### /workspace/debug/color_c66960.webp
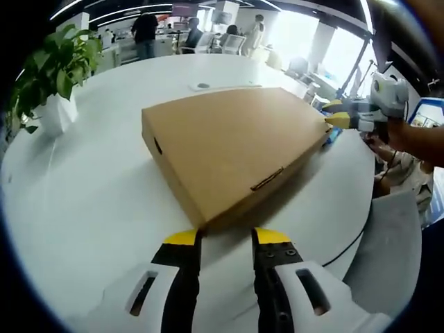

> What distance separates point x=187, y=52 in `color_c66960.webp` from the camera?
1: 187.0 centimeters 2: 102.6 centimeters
1
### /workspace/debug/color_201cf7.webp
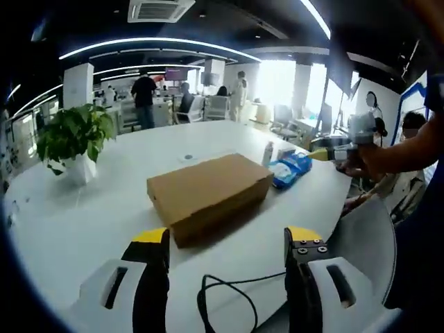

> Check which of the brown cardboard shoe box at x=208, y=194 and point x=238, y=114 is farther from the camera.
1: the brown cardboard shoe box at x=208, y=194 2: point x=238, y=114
2
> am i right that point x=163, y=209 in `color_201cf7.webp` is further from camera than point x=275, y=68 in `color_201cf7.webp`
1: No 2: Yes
1
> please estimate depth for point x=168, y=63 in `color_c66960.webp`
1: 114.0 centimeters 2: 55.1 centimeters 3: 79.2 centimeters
2
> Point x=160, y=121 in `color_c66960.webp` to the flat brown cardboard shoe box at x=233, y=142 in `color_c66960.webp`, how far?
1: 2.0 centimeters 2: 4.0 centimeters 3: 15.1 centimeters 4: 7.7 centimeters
4
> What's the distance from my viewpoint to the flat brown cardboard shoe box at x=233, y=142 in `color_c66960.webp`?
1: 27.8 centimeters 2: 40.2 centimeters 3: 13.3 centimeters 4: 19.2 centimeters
3
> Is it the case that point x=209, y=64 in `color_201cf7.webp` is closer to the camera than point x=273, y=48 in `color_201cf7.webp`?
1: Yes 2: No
2
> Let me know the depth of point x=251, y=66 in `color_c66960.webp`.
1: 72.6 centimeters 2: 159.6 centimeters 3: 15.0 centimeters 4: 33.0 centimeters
1
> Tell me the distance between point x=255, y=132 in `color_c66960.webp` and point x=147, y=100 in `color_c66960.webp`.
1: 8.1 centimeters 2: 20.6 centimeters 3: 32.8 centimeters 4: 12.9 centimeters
3
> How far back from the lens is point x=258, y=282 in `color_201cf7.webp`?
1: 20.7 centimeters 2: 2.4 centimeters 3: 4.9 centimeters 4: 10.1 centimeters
1
